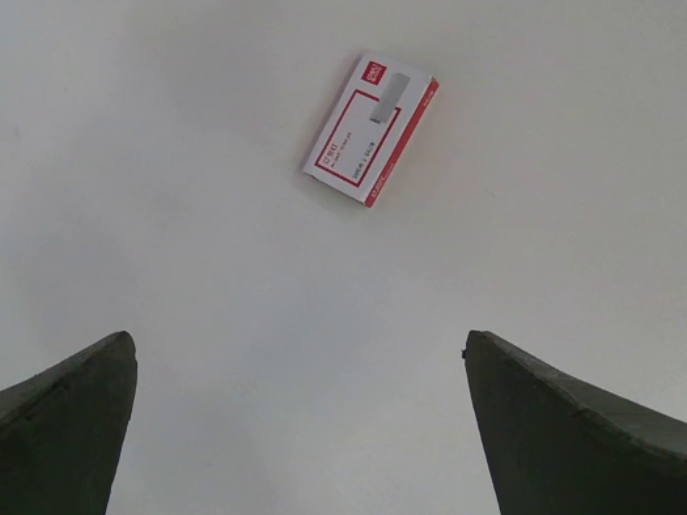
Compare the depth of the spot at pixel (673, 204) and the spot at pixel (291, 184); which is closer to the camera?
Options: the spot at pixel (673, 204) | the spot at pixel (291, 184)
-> the spot at pixel (673, 204)
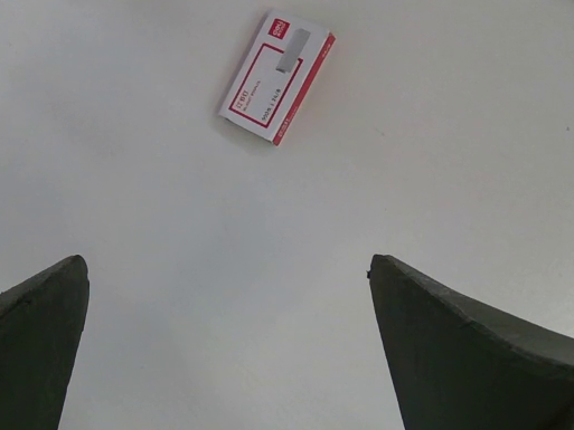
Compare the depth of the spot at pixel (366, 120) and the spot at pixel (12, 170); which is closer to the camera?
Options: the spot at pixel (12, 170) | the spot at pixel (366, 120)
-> the spot at pixel (366, 120)
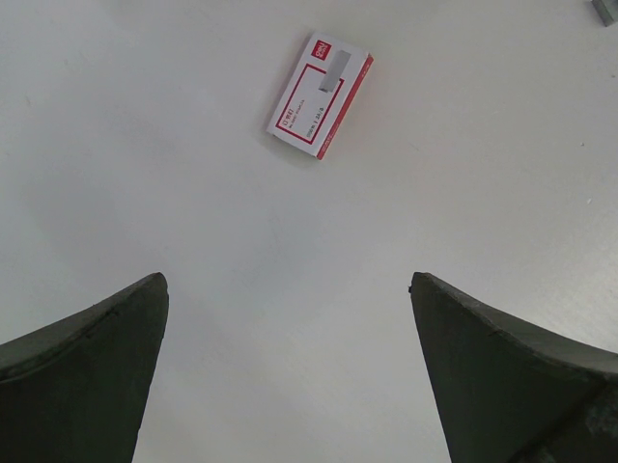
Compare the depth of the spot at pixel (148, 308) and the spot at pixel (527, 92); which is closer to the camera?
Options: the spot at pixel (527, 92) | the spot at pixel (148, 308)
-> the spot at pixel (148, 308)
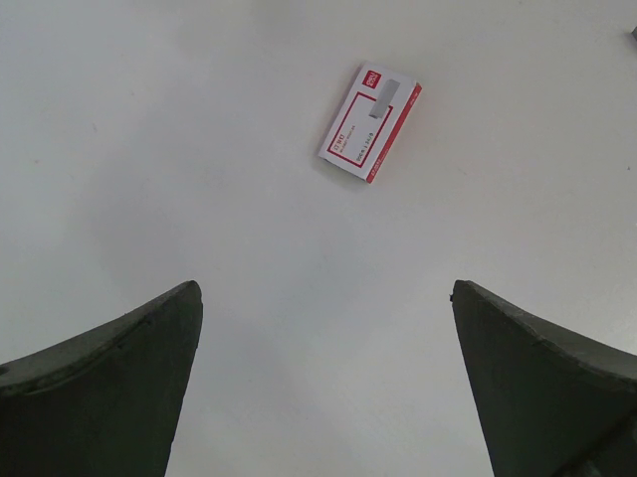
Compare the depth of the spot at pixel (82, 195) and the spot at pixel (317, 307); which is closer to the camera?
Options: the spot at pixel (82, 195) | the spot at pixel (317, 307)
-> the spot at pixel (317, 307)
